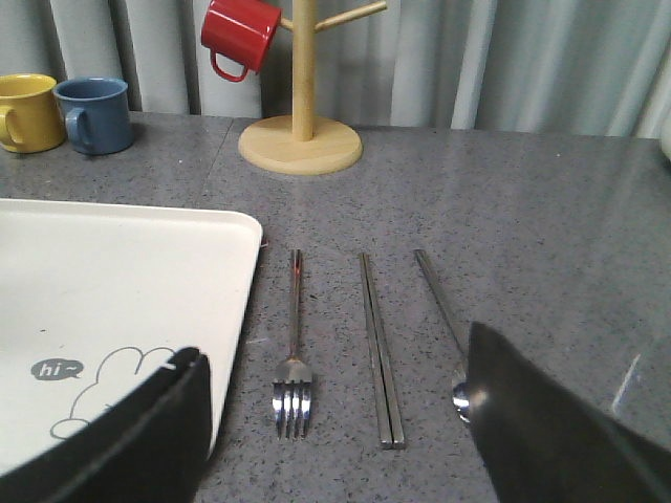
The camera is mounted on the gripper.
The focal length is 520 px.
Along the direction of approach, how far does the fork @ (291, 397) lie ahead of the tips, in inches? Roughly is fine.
7 inches.

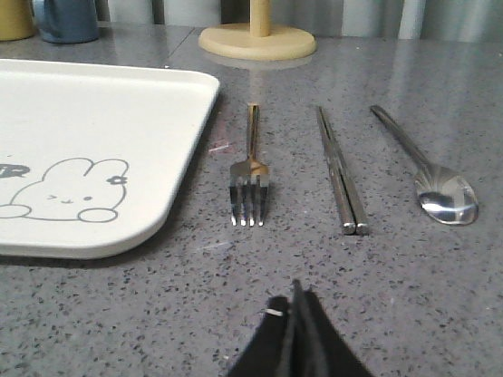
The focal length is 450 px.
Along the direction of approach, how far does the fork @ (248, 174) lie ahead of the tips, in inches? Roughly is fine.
6 inches.

